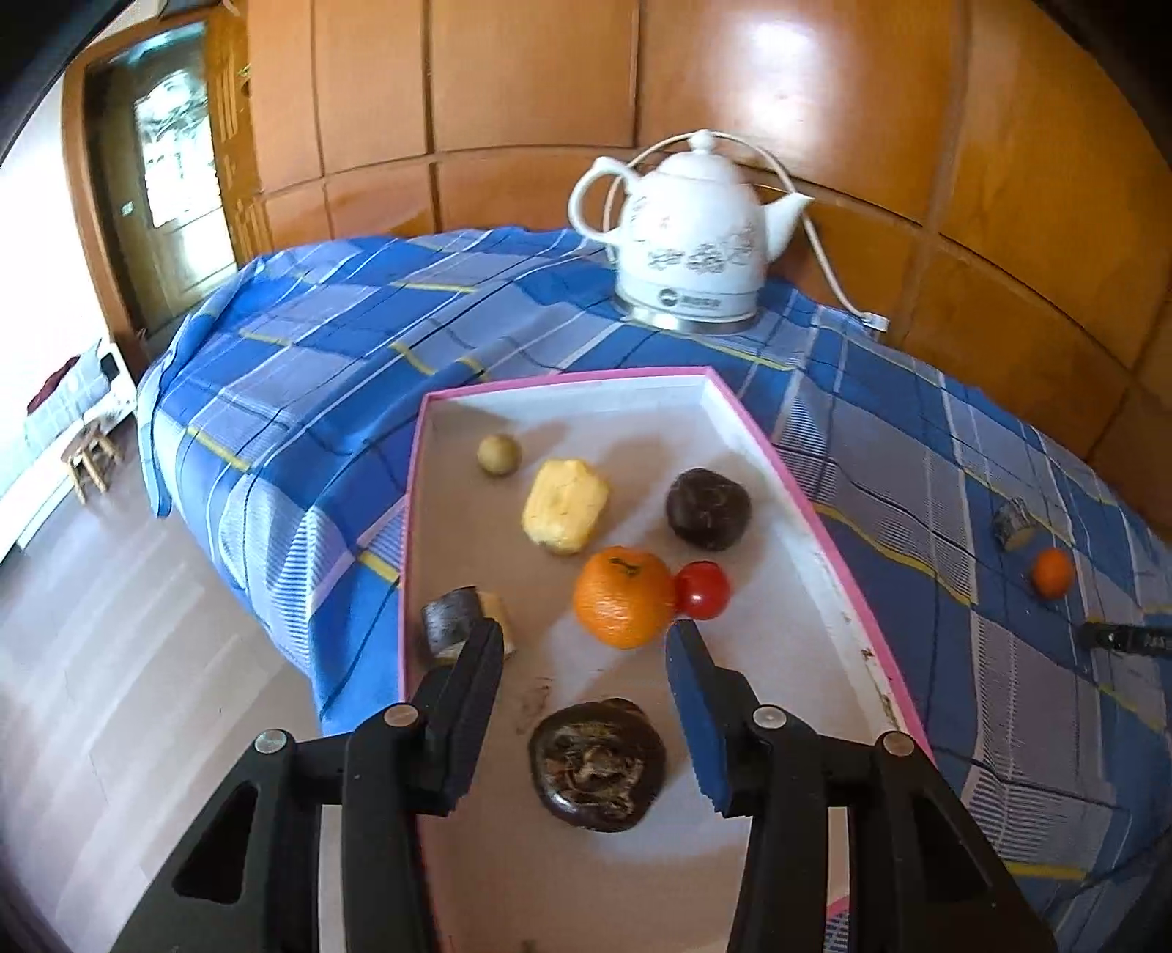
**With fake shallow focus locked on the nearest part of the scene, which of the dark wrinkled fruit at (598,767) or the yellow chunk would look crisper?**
the dark wrinkled fruit

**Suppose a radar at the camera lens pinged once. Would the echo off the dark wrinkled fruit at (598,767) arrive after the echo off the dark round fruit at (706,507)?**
no

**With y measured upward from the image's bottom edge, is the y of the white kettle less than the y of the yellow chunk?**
no

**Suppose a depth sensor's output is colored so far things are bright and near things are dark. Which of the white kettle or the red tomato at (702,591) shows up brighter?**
the white kettle

